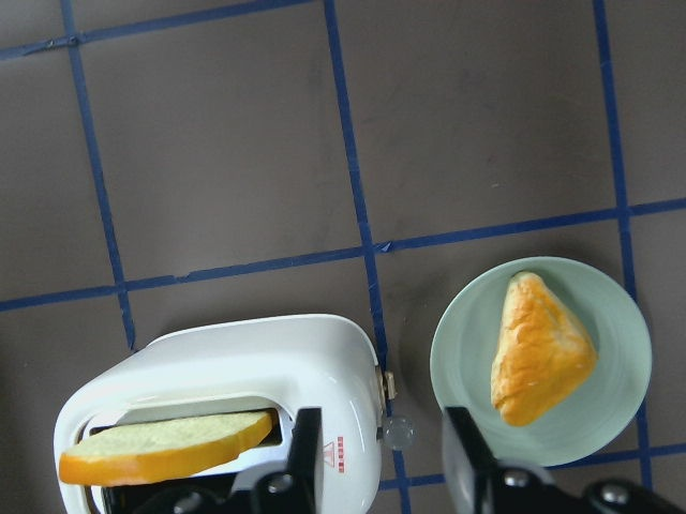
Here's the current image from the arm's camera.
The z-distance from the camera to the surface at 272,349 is 14.4 inches.
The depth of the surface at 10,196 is 19.1 inches.
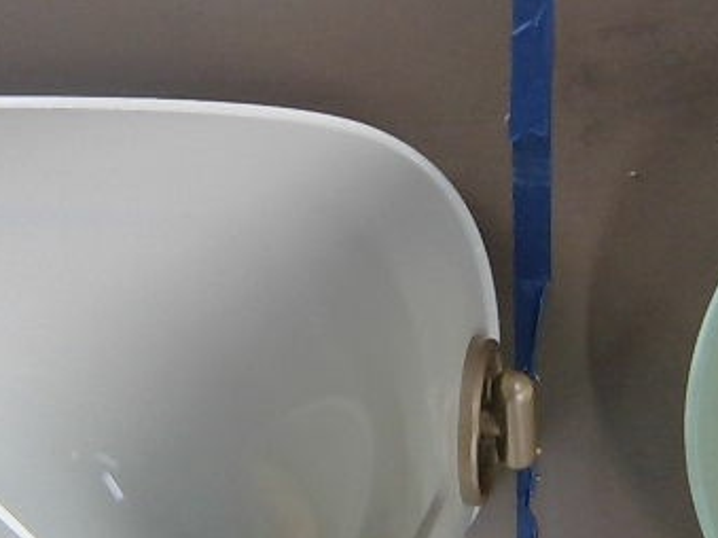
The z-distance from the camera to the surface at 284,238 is 7.1 inches.
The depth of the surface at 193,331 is 5.9 inches.
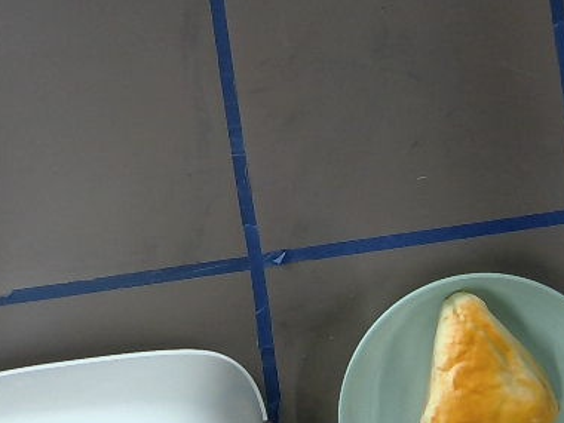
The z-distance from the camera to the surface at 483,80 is 19.4 inches.
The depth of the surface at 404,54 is 19.2 inches.
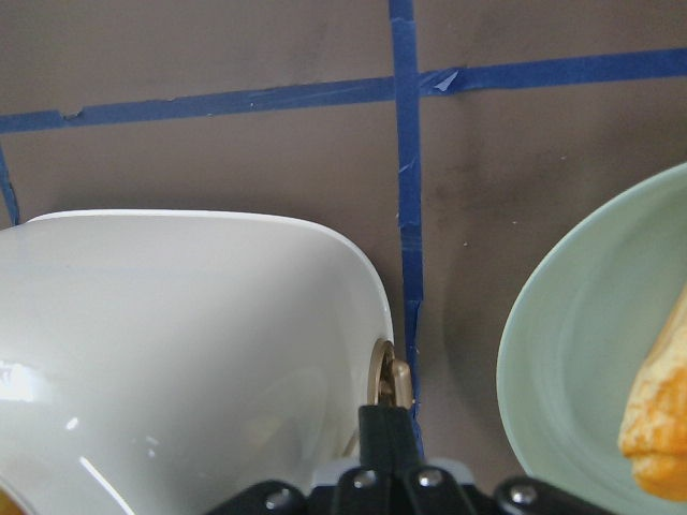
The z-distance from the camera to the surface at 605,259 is 8.2 inches.
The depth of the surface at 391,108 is 8.6 inches.
